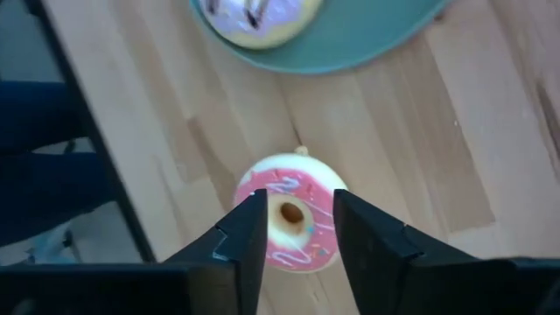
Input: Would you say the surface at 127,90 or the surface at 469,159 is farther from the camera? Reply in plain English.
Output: I'd go with the surface at 127,90.
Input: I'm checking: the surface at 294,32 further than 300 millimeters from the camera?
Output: No.
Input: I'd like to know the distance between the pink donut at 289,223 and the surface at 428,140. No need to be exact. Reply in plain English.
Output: Just about 102 millimeters.
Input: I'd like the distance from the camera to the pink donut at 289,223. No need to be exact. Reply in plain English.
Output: Maybe 193 millimeters.
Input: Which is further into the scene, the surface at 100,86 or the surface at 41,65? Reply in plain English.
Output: The surface at 41,65.
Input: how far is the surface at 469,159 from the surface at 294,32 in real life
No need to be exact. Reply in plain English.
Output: Around 128 millimeters, point to point.
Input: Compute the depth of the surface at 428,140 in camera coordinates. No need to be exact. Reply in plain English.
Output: Roughly 172 millimeters.
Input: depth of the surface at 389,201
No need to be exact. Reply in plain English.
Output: Estimated at 187 millimeters.
